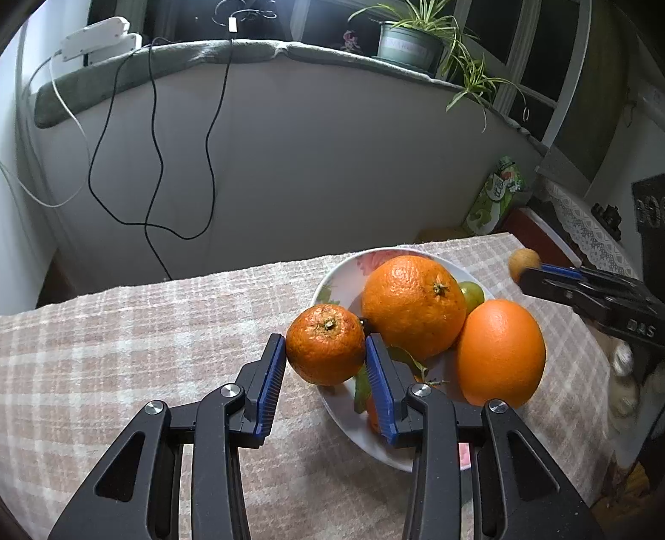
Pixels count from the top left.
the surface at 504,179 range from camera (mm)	684
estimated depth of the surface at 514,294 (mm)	276
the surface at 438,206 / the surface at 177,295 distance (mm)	746
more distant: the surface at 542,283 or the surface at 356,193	surface at 356,193
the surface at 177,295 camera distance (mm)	184
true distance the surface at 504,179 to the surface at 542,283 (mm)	762
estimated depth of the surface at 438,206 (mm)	739
